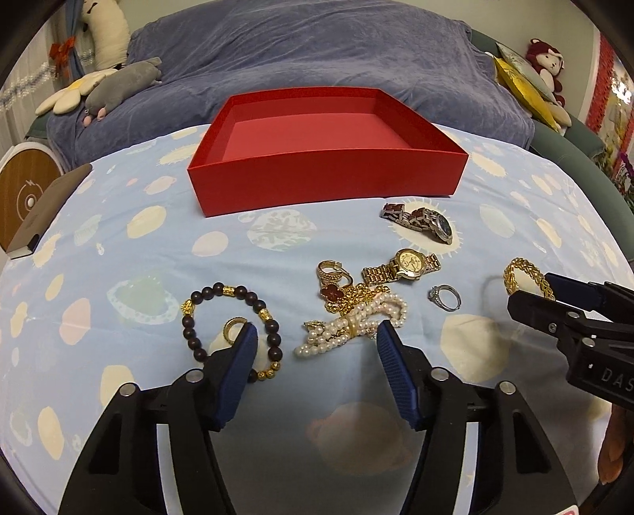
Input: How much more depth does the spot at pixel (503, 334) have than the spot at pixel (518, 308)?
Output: 22 millimeters
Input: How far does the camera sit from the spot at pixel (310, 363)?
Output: 123 millimeters
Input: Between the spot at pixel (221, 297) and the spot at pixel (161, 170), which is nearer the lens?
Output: The spot at pixel (221, 297)
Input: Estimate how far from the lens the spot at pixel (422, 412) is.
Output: 62 millimeters
